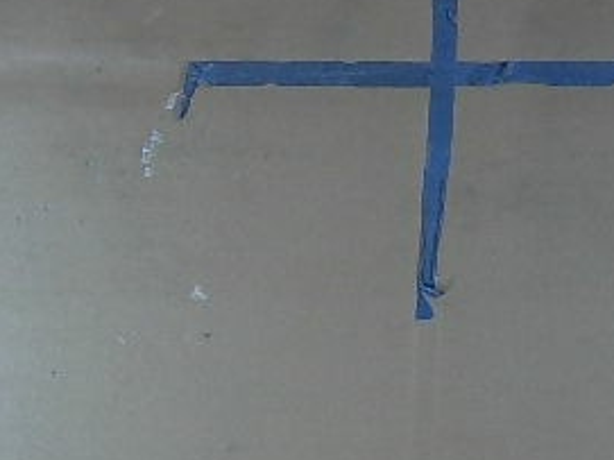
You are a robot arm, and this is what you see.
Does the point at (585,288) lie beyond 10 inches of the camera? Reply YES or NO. YES.
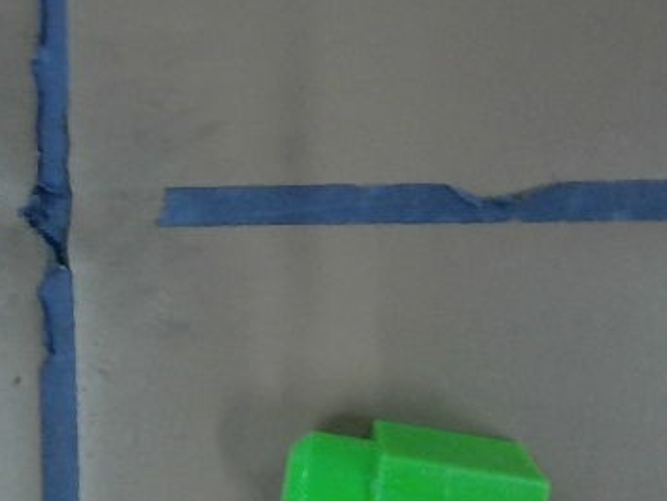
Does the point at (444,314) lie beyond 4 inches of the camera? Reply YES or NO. YES.
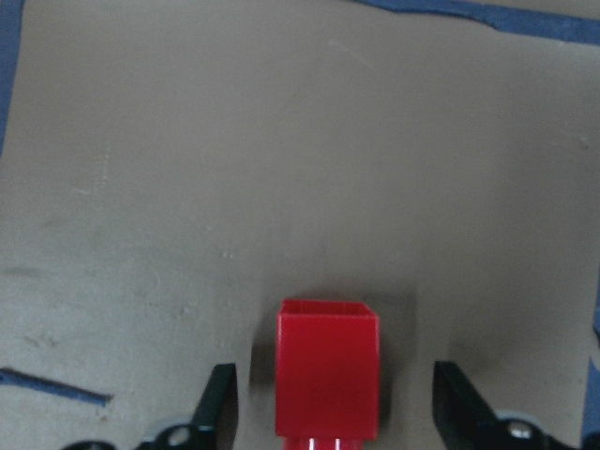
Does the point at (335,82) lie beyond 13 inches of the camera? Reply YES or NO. NO.
